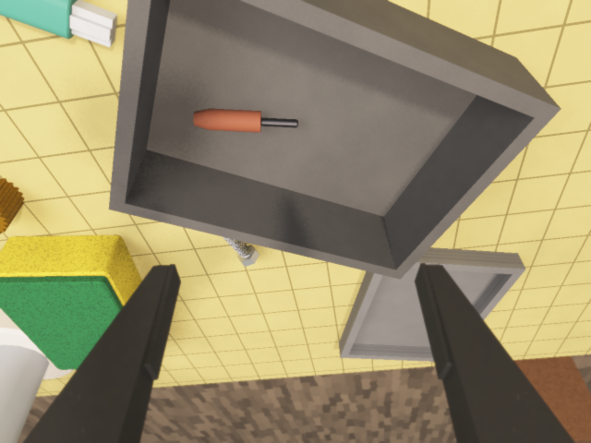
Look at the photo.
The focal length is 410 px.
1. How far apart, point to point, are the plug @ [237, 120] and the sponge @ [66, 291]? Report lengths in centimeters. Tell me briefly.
14.9cm or so.
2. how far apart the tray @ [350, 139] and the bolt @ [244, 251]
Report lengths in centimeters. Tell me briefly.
10.2cm or so.
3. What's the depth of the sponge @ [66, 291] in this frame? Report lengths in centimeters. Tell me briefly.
About 24.5cm.
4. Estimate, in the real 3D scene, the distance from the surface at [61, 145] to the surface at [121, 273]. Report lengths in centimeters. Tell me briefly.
~8.8cm
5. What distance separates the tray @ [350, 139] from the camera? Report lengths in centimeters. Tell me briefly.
21.4cm or so.
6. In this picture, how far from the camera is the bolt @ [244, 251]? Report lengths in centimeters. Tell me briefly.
Roughly 26.8cm.
